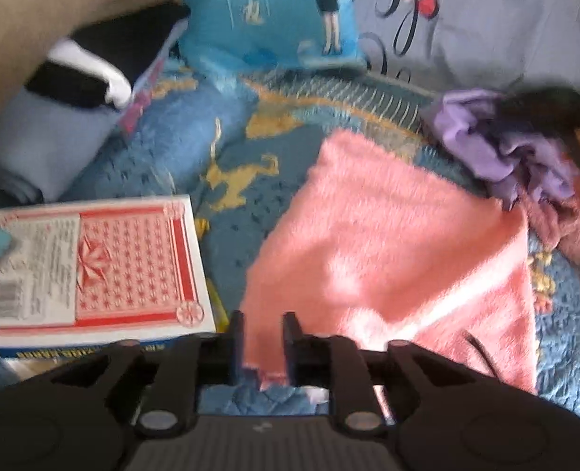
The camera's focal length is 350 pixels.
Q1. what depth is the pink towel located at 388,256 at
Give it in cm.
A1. About 29.4 cm.

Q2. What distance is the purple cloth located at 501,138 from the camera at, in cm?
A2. About 39.9 cm.

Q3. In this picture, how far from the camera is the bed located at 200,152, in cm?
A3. About 39.5 cm.

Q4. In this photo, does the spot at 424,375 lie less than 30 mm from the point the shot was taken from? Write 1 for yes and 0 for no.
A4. 0

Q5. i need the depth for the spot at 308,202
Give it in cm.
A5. About 32.2 cm.

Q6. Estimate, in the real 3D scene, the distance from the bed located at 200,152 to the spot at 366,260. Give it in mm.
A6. About 233 mm.

